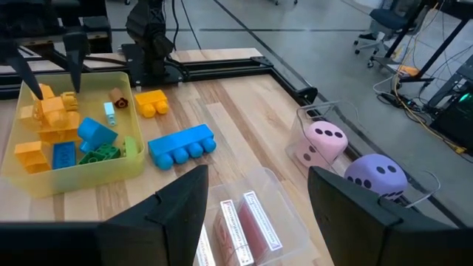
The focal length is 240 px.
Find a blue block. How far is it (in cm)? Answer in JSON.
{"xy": [185, 144], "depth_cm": 46.8}
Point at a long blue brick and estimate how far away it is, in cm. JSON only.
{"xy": [64, 148], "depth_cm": 42.8}
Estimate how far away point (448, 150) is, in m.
2.347
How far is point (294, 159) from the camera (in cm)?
53.7
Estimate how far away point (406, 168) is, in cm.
203.9
